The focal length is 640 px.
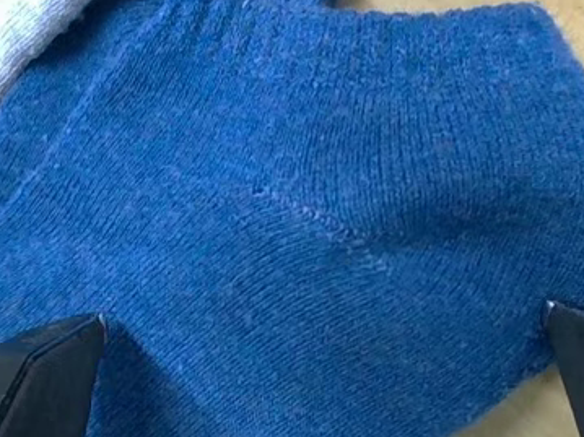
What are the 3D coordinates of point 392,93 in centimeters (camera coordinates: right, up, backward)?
(1.7, 2.1, -10.8)

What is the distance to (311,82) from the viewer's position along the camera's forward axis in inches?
4.40

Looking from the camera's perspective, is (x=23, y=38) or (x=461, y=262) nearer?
(x=461, y=262)

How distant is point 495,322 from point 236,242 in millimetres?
43

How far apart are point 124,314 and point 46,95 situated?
1.98 inches

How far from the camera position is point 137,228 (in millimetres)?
107

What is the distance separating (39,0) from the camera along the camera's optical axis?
125 mm

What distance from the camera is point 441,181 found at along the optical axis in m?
0.102

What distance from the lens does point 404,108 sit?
10.7 centimetres

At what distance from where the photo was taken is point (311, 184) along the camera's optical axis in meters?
0.104

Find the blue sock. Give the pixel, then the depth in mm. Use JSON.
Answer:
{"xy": [292, 314], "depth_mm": 100}

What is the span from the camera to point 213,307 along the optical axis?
10.2cm

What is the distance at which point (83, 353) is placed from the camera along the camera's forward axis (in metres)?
0.086

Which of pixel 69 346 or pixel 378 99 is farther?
pixel 378 99

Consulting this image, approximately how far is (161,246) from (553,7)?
0.289ft

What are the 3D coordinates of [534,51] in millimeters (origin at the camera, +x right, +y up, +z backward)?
(43, 30, -116)

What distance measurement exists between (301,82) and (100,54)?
0.140 feet
